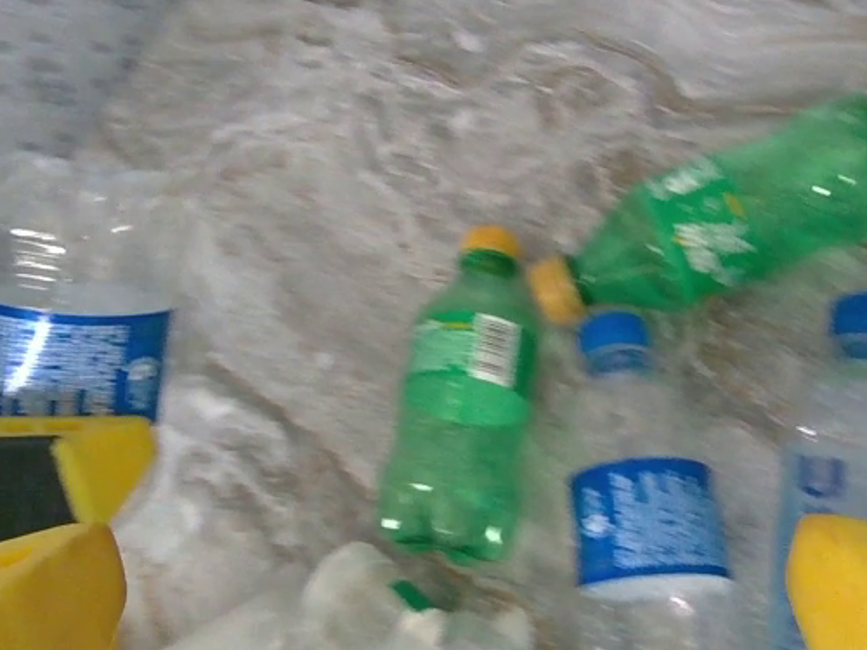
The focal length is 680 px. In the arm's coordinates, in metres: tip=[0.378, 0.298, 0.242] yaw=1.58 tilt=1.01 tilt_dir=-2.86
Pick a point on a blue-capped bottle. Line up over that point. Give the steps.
Blue-capped bottle: at (661, 633)
Spot straight below the gripper: (649, 624)
Error right in the image ≈ 0.004 m
Error up in the image ≈ -0.003 m
Image right, in the arm's axes = (cos(yaw), sin(yaw)) = (cos(1.58), sin(1.58)) = (-0.009, 1.000)
Image up, in the arm's axes = (-sin(yaw), cos(yaw)) = (-1.000, -0.009)
Move = error right · image right + error up · image up = 0.004 · (-0.009, 1.000) + (-0.003) · (-1.000, -0.009) = (0.003, 0.004) m
Goal = tip + move = (0.378, 0.298) + (0.003, 0.004) = (0.381, 0.302) m
Length of the move = √(0.003² + 0.004²) = 0.005 m
Already lined up (within 0.02 m)? 0.005 < 0.02, so yes
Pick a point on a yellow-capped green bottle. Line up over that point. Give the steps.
Yellow-capped green bottle: at (449, 491)
Spot straight below the gripper: (649, 624)
Error right in the image ≈ -0.068 m
Error up in the image ≈ 0.050 m
Image right, in the arm's axes = (cos(yaw), sin(yaw)) = (cos(1.58), sin(1.58)) = (-0.009, 1.000)
Image up, in the arm's axes = (-sin(yaw), cos(yaw)) = (-1.000, -0.009)
Move = error right · image right + error up · image up = -0.068 · (-0.009, 1.000) + 0.050 · (-1.000, -0.009) = (-0.049, -0.068) m
Goal = tip + move = (0.378, 0.298) + (-0.049, -0.068) = (0.329, 0.230) m
Length of the move = √((-0.049)² + (-0.068)²) = 0.084 m
Already lined up (within 0.02 m)? 0.084 ≥ 0.02, so no
